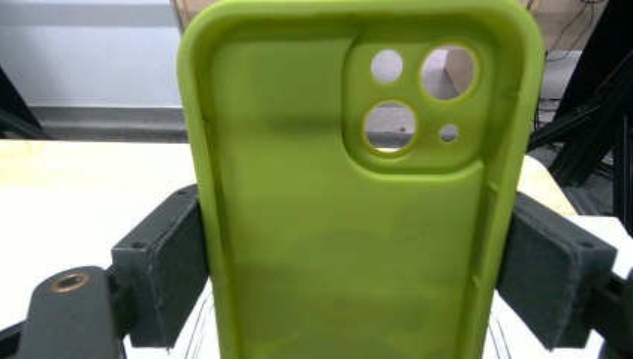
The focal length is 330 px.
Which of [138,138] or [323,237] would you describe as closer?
[323,237]

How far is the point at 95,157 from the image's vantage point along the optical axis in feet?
1.038

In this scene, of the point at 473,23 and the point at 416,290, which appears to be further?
the point at 416,290

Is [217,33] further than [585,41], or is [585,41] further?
[585,41]

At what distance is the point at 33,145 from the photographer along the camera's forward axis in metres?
0.335

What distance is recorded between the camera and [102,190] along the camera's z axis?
27.1 cm

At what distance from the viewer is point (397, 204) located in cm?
8.1

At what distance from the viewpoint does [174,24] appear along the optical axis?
3.842 ft

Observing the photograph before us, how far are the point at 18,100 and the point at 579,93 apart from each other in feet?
6.186

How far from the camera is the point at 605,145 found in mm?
985

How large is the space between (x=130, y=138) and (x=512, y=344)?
1.520m

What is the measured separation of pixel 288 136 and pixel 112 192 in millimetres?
255

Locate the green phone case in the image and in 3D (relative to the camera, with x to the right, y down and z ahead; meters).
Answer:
[358,225], at (0.011, 0.012, 0.084)

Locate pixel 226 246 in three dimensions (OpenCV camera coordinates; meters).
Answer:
(-0.024, 0.018, 0.085)

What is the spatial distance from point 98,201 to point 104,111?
1.446m

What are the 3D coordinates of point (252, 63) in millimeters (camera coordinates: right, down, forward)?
(-14, -26, 72)

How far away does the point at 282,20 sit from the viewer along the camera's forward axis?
0.068 m

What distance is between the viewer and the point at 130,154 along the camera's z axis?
318 millimetres
